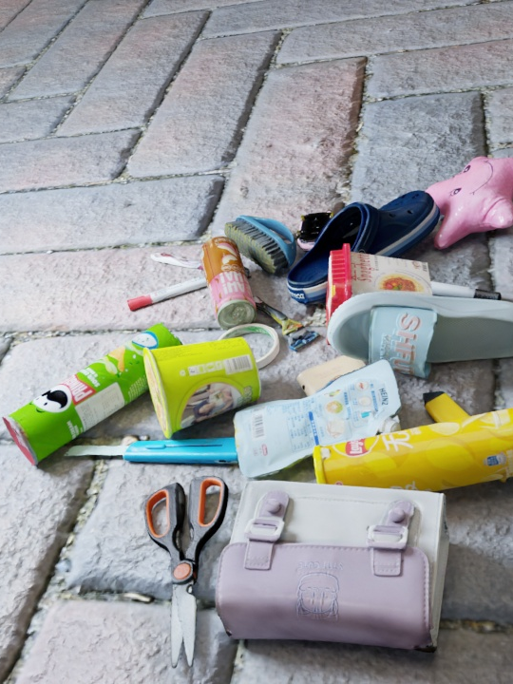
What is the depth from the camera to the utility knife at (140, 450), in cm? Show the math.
Edge pixels: (66, 451), (237, 451)
Physical span parallel to the image plane ≈ 20.2 cm
Apparent span = 237 − 66 = 171 px
Focal length ≈ 870 px
Distance = focal length × physical span / apparent span = 870 × 20.2 / 171 = 102.8 cm
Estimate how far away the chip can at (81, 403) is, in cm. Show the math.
Edge pixels: (16, 445), (178, 338)
Physical span parallel to the image plane ≈ 24.4 cm
Apparent span = √((178 − 16)² + (445 − 338)²) = 194 px
Distance = focal length × physical span / apparent span = 870 × 24.4 / 194 = 109.4 cm
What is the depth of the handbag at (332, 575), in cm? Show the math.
Edge pixels: (218, 565), (446, 565)
Physical span parallel to the image plane ≈ 21.2 cm
Apparent span = 446 − 218 = 228 px
Distance = focal length × physical span / apparent span = 870 × 21.2 / 228 = 80.9 cm
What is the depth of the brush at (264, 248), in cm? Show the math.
Edge pixels: (226, 222), (288, 268)
Physical span parallel to the image plane ≈ 11.5 cm
Apparent span = √((288 − 226)² + (268 − 222)²) = 77 px
Distance = focal length × physical span / apparent span = 870 × 11.5 / 77 = 129.9 cm
